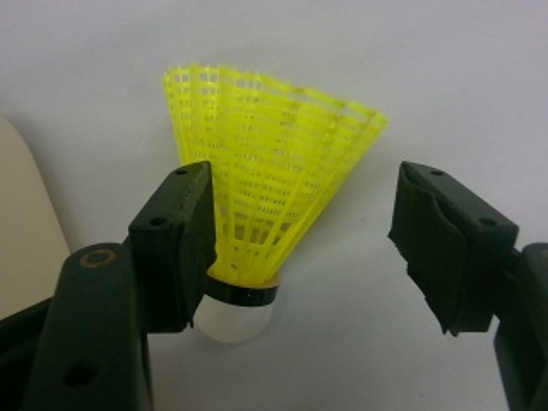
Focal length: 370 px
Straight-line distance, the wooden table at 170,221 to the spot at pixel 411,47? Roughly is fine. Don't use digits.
No wooden table visible
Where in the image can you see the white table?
516,77
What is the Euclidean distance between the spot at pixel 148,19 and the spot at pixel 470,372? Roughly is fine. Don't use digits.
Seventeen centimetres
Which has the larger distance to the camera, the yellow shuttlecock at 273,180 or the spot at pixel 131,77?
The spot at pixel 131,77
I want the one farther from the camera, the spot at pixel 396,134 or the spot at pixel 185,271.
The spot at pixel 396,134
